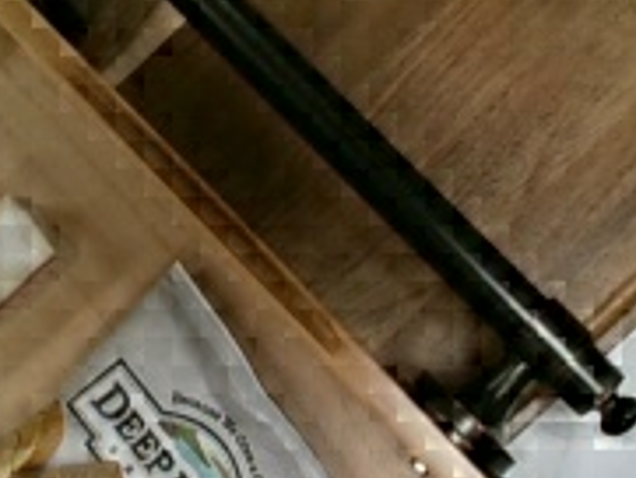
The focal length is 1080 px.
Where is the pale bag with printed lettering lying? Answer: In a wooden drawer
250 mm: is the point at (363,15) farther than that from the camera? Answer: Yes
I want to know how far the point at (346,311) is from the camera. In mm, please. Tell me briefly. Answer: Approximately 450 mm.
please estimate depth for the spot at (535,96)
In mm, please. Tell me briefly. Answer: I'd say 452 mm.
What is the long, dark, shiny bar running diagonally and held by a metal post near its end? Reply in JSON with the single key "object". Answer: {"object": "handle"}
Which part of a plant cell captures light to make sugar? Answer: The chloroplast captures light to make sugar.
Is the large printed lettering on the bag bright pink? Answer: No, the large lettering on the bag is dark.
